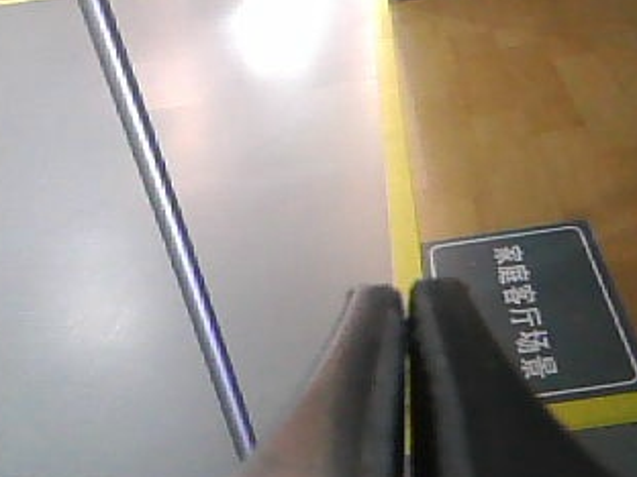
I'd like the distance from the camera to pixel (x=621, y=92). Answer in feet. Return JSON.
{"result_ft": 7}
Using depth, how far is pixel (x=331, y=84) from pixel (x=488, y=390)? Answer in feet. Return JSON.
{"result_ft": 8}
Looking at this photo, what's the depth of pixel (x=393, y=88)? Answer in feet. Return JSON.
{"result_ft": 8}
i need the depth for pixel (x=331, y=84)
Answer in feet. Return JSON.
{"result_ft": 8}
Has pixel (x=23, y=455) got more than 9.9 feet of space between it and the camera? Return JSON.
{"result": false}
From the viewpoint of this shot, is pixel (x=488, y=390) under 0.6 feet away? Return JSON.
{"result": true}
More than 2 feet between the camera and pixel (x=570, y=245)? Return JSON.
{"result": true}
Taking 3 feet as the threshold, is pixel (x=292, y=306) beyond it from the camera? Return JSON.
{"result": true}
